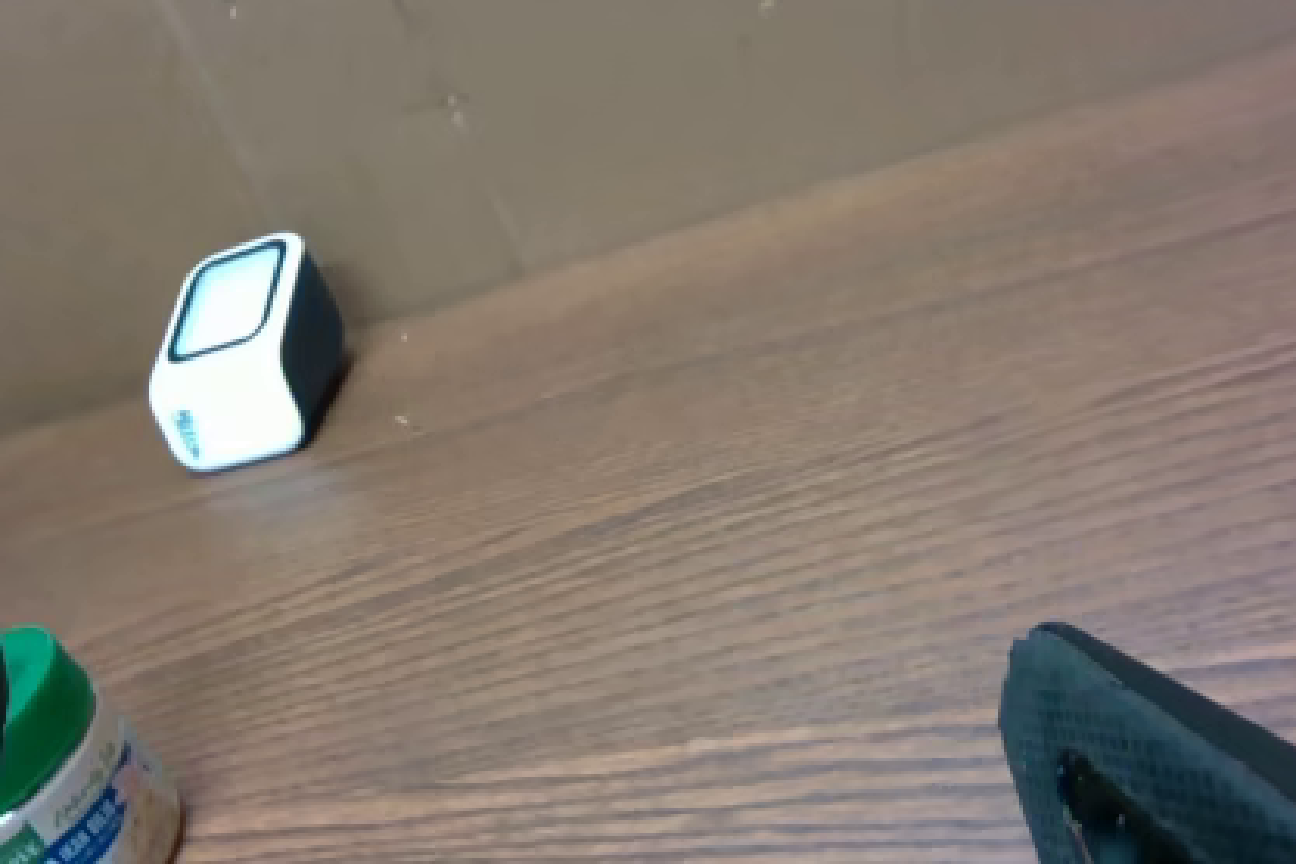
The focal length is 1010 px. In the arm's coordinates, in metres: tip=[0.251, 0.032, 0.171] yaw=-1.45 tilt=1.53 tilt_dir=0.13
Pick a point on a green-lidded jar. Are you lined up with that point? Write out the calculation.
Green-lidded jar: at (82, 803)
Where the gripper would land, going straight down: below the picture
Offset right in the picture: about -0.205 m
Offset up in the picture: about 0.137 m
Picture right, in the arm's axes = (cos(yaw), sin(yaw)) = (cos(-1.45), sin(-1.45)) = (0.121, -0.993)
Picture up, in the arm's axes = (-sin(yaw), cos(yaw)) = (0.993, 0.121)
Move = offset right * picture right + offset up * picture up = -0.205 * (0.121, -0.993) + 0.137 * (0.993, 0.121) = (0.111, 0.220) m
Target = tip + move = (0.251, 0.032) + (0.111, 0.220) = (0.362, 0.252) m
Length of the move = sqrt(0.111^2 + 0.220^2) = 0.246 m
Lined up (within 0.02 m)? 0.246 >= 0.02, so no
